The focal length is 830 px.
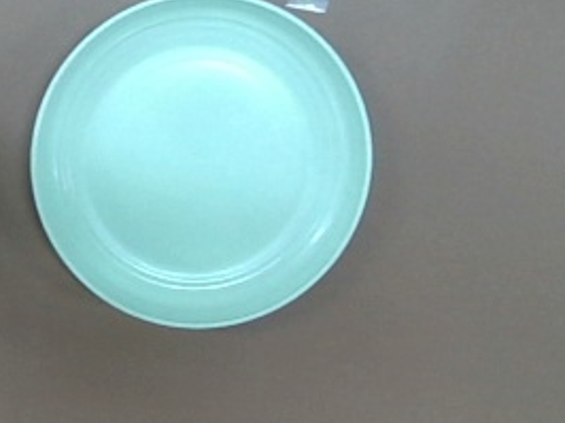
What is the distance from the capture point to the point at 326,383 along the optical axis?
551 millimetres

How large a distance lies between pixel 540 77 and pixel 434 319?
0.538 feet

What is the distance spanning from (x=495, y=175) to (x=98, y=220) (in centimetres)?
24.9

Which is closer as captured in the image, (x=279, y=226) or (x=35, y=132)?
(x=35, y=132)

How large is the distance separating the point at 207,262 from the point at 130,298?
5.3 centimetres

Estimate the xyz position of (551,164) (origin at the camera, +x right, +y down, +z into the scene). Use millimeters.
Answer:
(164, -29, 551)

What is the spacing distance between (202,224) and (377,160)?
0.375 feet

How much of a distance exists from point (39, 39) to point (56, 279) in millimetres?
147

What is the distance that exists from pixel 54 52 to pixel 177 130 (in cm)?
8.6

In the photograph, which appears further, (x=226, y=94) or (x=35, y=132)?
(x=226, y=94)

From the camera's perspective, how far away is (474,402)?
57.7cm

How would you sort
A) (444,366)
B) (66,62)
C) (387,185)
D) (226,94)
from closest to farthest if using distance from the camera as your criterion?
(66,62) < (226,94) < (387,185) < (444,366)

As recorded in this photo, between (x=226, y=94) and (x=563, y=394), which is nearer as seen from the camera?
(x=226, y=94)

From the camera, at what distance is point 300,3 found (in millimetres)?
494

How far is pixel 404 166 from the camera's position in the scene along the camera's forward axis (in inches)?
20.87

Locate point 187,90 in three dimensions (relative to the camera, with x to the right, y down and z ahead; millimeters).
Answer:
(-57, -72, 486)

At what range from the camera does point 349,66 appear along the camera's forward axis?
1.670 ft

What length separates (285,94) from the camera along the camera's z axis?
499mm

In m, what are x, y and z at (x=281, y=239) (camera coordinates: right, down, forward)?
(-0.002, 0.017, 0.516)

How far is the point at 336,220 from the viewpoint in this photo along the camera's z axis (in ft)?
1.67

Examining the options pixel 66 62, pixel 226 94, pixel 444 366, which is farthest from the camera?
pixel 444 366

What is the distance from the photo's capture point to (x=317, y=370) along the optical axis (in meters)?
0.55

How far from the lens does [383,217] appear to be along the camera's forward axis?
534 millimetres
